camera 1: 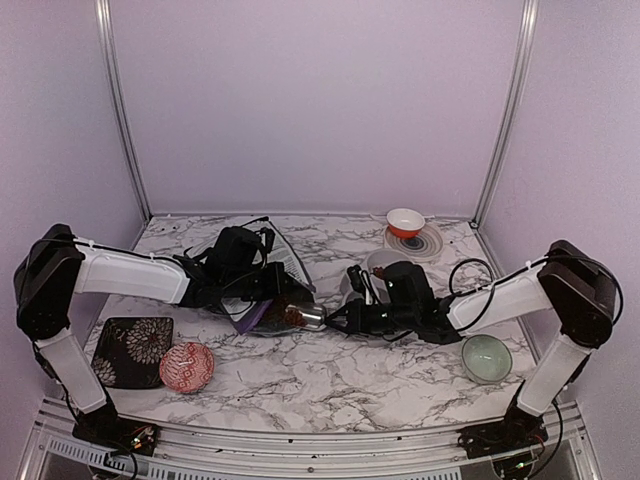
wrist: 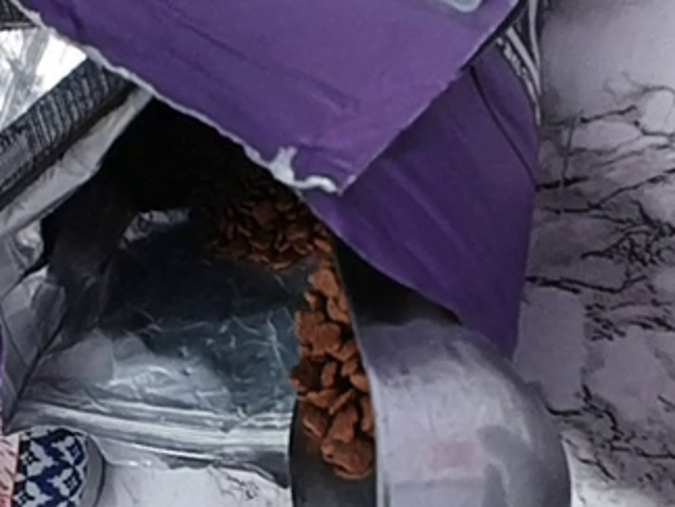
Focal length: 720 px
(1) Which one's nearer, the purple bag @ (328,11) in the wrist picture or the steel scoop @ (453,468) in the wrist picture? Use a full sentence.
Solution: Between the steel scoop @ (453,468) in the wrist picture and the purple bag @ (328,11) in the wrist picture, the nearer to the camera turns out to be the steel scoop.
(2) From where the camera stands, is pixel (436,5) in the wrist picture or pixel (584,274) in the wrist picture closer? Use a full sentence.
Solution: Between pixel (436,5) in the wrist picture and pixel (584,274) in the wrist picture, the lens is nearest to pixel (436,5) in the wrist picture.
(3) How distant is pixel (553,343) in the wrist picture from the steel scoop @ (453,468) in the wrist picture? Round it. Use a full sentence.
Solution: The segment joining the steel scoop @ (453,468) in the wrist picture and pixel (553,343) in the wrist picture has a length of 0.10 m.
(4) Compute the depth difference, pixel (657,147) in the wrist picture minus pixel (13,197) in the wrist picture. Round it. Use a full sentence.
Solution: With pixel (13,197) in the wrist picture set to zero depth, pixel (657,147) in the wrist picture sits at 0.03 m.
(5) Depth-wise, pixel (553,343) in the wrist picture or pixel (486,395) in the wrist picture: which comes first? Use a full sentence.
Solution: Of pixel (553,343) in the wrist picture and pixel (486,395) in the wrist picture, the lower depth value goes to pixel (486,395) in the wrist picture.
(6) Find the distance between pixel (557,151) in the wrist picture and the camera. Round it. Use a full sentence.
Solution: From where the picture was taken, pixel (557,151) in the wrist picture is about 0.19 m away.
